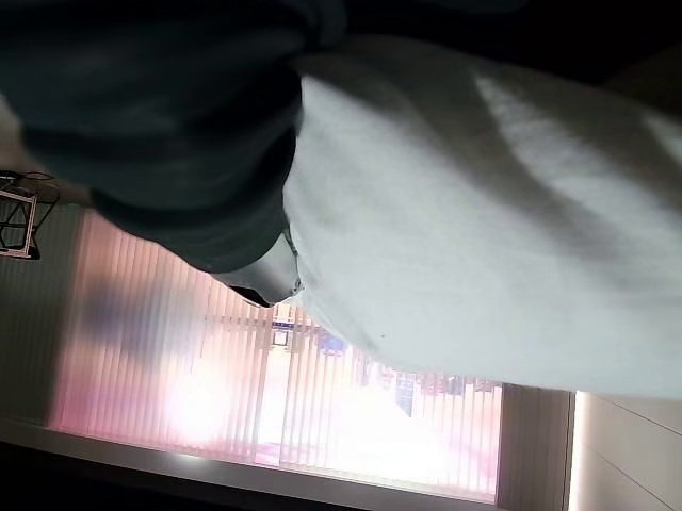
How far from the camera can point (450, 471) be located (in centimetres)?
159.0

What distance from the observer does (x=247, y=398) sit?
1777 millimetres

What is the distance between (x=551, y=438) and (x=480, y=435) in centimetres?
30.4

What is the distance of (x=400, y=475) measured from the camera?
161.7 centimetres

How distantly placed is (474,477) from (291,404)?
930 millimetres

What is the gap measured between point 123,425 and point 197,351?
1.885 feet

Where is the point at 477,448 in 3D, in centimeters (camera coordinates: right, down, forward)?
(72.2, 83.7, 158.8)

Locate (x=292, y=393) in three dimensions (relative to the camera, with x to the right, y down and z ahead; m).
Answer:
(-0.168, 0.634, 1.745)

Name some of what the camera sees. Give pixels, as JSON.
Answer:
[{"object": "window", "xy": [352, 394]}, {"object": "pale sill", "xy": [213, 474]}]

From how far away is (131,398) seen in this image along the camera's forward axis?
6.162 ft

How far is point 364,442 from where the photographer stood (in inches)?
65.28

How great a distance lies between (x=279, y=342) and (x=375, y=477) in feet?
2.64

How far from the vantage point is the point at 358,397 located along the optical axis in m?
1.69

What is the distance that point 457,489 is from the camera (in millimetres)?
1575

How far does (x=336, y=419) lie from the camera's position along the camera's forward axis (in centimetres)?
169.2
